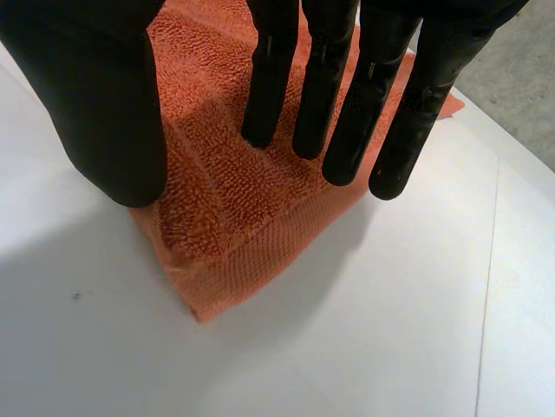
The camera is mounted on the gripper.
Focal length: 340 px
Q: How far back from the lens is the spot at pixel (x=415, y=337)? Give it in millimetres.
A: Looks like 141 millimetres.
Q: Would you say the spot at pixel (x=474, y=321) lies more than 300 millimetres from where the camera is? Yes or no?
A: no
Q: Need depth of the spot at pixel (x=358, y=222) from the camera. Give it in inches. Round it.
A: 7 inches from the camera.
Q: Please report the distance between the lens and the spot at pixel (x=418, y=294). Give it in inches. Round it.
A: Close to 6 inches.
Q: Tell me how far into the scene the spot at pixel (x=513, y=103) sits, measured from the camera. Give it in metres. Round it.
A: 0.49 metres from the camera.
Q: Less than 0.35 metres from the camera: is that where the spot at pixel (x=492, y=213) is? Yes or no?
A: yes
